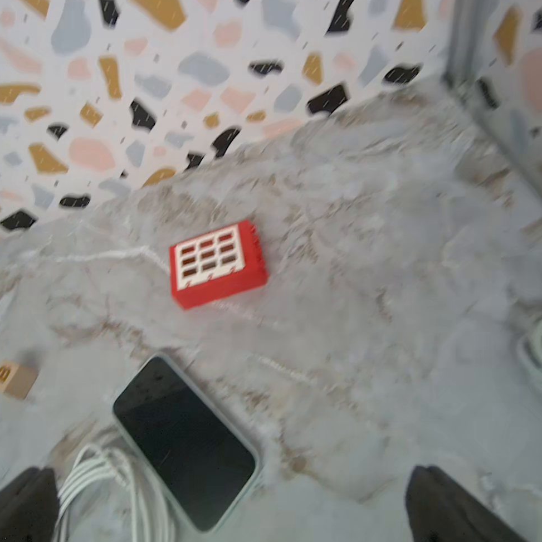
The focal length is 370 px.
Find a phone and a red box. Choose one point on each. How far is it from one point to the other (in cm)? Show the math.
Phone: at (184, 437), depth ≈ 33.3 cm
Red box: at (218, 270), depth ≈ 38.7 cm
Offset in the image plane ≈ 14.1 cm
Depth offset = 38.7 - 33.3 = 5.4 cm
Distance = √(offset in the image plane² + depth offset²) = √(14.1² + 5.4²) = 15.1 cm
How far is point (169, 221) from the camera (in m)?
0.49
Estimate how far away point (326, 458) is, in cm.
30.1
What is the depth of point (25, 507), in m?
0.08
